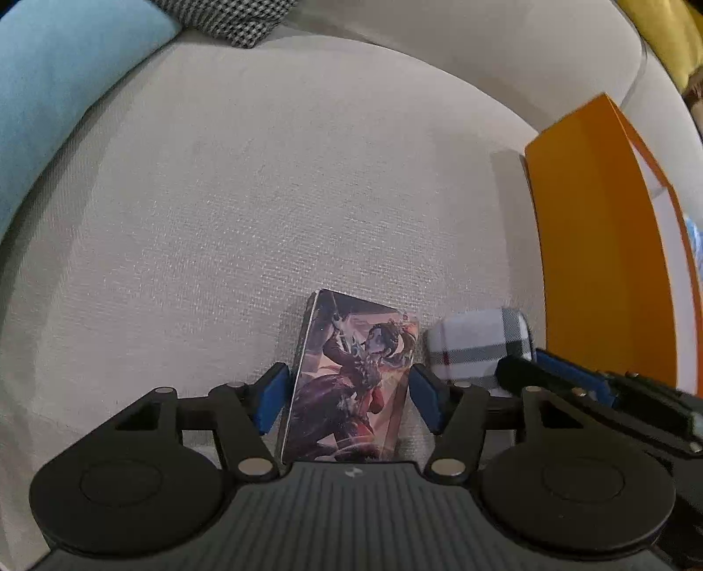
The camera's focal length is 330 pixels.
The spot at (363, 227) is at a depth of 198 millimeters.
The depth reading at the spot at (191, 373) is 141 millimeters.
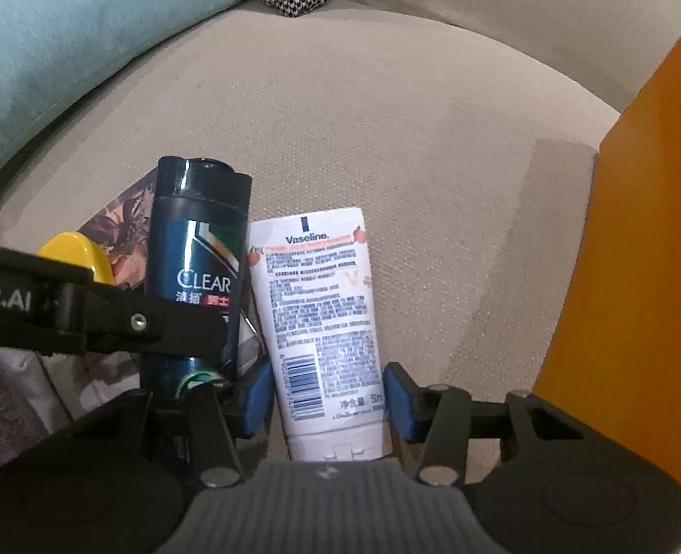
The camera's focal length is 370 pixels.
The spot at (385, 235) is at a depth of 202 millimeters.
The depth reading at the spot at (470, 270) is 194 millimeters.
